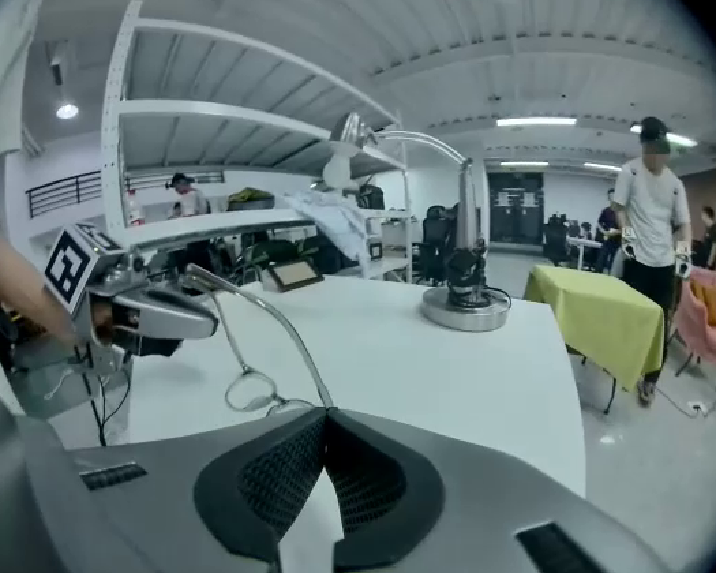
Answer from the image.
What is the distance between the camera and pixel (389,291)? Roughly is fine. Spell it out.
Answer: fifty-one centimetres
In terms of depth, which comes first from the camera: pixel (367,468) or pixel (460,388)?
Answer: pixel (367,468)
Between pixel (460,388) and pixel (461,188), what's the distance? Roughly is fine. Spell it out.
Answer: twenty-eight centimetres
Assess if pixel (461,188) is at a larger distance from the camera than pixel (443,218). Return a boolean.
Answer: false
